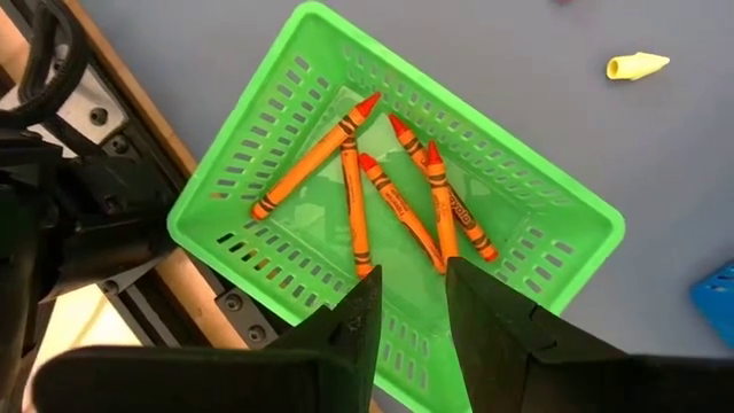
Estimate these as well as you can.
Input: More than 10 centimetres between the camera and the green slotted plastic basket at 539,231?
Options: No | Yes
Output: Yes
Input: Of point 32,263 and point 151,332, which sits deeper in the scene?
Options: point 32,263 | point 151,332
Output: point 151,332
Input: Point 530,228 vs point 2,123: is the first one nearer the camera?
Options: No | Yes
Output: No
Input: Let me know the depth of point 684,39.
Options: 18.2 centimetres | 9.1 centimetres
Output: 18.2 centimetres
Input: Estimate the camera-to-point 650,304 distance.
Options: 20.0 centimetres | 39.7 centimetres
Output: 20.0 centimetres
